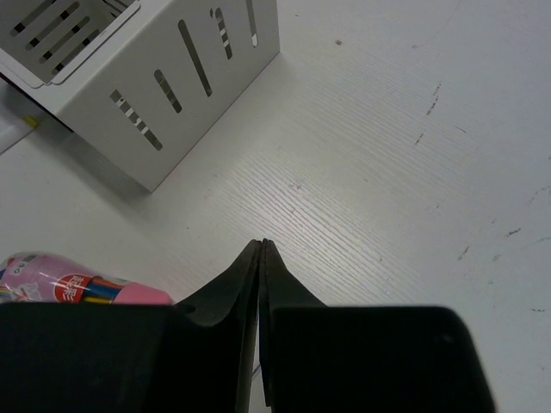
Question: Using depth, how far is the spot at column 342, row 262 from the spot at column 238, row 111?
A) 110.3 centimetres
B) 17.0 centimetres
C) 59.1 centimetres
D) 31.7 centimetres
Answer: B) 17.0 centimetres

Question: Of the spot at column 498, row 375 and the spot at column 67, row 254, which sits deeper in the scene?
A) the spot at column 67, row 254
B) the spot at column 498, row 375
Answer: A) the spot at column 67, row 254

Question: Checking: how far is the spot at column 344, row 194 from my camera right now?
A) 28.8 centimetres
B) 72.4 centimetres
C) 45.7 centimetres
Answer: A) 28.8 centimetres

